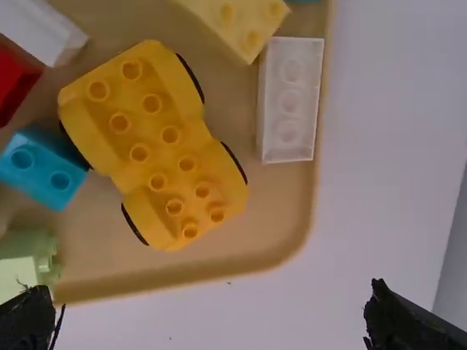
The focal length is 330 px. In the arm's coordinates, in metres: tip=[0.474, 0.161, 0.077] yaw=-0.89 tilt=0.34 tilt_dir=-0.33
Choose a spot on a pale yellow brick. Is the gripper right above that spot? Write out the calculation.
Pale yellow brick: pixel (233, 18)
Spot straight below the gripper: (169, 223)
Error right in the picture ≈ 0.033 m
Error up in the picture ≈ 0.093 m
Picture right, in the arm's axes = (cos(yaw), sin(yaw)) = (cos(-0.89), sin(-0.89)) = (0.629, -0.777)
Picture up, in the arm's axes = (-sin(yaw), cos(yaw)) = (0.777, 0.629)
Move = error right * picture right + error up * picture up = 0.033 * (0.629, -0.777) + 0.093 * (0.777, 0.629) = (0.093, 0.033) m
Target = tip + move = (0.474, 0.161) + (0.093, 0.033) = (0.567, 0.194) m
Length of the move = sqrt(0.093^2 + 0.033^2) = 0.099 m
Lined up (within 0.02 m)? 0.099 >= 0.02, so no
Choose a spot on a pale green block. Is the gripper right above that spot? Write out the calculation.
Pale green block: pixel (22, 263)
Spot straight below the gripper: (169, 223)
Error right in the picture ≈ -0.066 m
Error up in the picture ≈ -0.011 m
Picture right, in the arm's axes = (cos(yaw), sin(yaw)) = (cos(-0.89), sin(-0.89)) = (0.629, -0.777)
Picture up, in the arm's axes = (-sin(yaw), cos(yaw)) = (0.777, 0.629)
Move = error right * picture right + error up * picture up = -0.066 * (0.629, -0.777) + (-0.011) * (0.777, 0.629) = (-0.050, 0.044) m
Target = tip + move = (0.474, 0.161) + (-0.050, 0.044) = (0.424, 0.205) m
Length of the move = sqrt((-0.050)^2 + 0.044^2) = 0.067 m
Lined up (within 0.02 m)? 0.067 >= 0.02, so no
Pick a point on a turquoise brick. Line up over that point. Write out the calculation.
Turquoise brick: pixel (41, 166)
Spot straight below the gripper: (169, 223)
Error right in the picture ≈ -0.052 m
Error up in the picture ≈ 0.032 m
Picture right, in the arm's axes = (cos(yaw), sin(yaw)) = (cos(-0.89), sin(-0.89)) = (0.629, -0.777)
Picture up, in the arm's axes = (-sin(yaw), cos(yaw)) = (0.777, 0.629)
Move = error right * picture right + error up * picture up = -0.052 * (0.629, -0.777) + 0.032 * (0.777, 0.629) = (-0.008, 0.061) m
Target = tip + move = (0.474, 0.161) + (-0.008, 0.061) = (0.466, 0.222) m
Length of the move = sqrt((-0.008)^2 + 0.061^2) = 0.062 m
Lined up before moving (within 0.02 m)? 0.062 >= 0.02, so no
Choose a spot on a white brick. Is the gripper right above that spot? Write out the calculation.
White brick: pixel (290, 99)
Spot straight below the gripper: (169, 223)
Error right in the picture ≈ 0.069 m
Error up in the picture ≈ 0.057 m
Picture right, in the arm's axes = (cos(yaw), sin(yaw)) = (cos(-0.89), sin(-0.89)) = (0.629, -0.777)
Picture up, in the arm's axes = (-sin(yaw), cos(yaw)) = (0.777, 0.629)
Move = error right * picture right + error up * picture up = 0.069 * (0.629, -0.777) + 0.057 * (0.777, 0.629) = (0.088, -0.018) m
Target = tip + move = (0.474, 0.161) + (0.088, -0.018) = (0.562, 0.143) m
Length of the move = sqrt(0.088^2 + (-0.018)^2) = 0.090 m
Lined up (within 0.02 m)? 0.090 >= 0.02, so no
